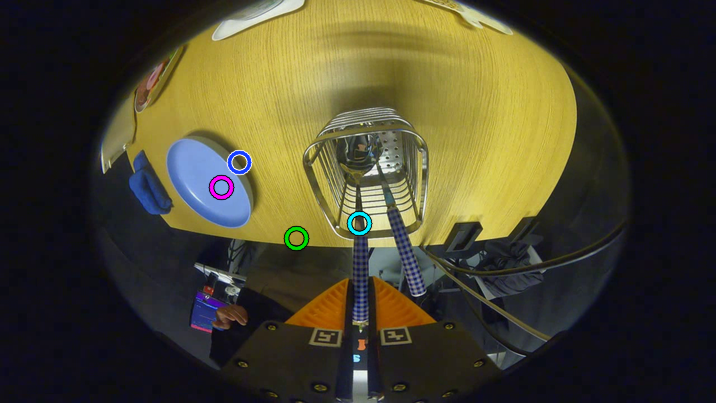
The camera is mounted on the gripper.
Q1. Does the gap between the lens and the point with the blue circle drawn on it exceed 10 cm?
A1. Yes

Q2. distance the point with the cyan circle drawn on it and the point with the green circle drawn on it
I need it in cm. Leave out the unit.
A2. 26.8

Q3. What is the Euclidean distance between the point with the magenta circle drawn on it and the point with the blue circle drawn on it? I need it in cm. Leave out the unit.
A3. 8.4

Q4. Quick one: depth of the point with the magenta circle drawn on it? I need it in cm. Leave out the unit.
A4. 26.4

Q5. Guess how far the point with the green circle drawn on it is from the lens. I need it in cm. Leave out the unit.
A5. 37.3

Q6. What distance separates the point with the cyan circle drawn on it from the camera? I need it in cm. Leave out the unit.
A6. 15.3

